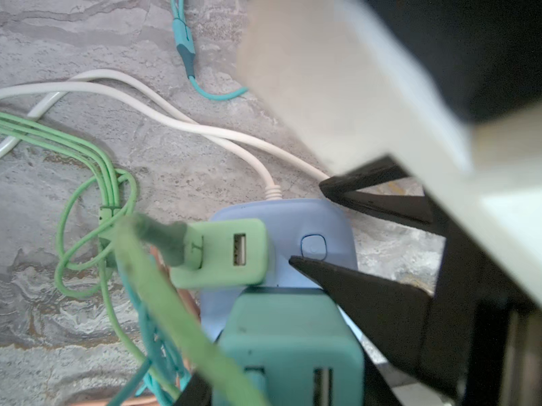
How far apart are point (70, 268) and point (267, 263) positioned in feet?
0.56

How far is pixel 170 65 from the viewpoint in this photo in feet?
0.63

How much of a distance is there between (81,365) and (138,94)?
0.641ft

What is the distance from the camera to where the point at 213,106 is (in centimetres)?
18.6

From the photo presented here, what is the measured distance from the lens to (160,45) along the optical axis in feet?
0.64

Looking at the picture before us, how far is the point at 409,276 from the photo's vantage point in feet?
0.53

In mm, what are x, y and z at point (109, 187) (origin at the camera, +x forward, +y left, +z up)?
(181, 121, 11)

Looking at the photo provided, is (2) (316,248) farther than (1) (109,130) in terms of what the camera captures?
No

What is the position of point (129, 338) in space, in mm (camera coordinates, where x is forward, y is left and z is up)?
(169, 102, -92)

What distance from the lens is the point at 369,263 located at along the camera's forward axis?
163 mm

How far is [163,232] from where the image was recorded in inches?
2.77

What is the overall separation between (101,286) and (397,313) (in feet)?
0.65

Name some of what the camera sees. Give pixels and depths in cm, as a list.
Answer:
- teal plug (289, 337): 6.0 cm

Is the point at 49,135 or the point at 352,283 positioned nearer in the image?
the point at 352,283

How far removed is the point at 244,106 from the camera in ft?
0.60

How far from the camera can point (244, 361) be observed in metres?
0.06

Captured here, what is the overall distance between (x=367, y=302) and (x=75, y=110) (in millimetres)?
245

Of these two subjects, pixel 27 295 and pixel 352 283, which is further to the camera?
pixel 27 295
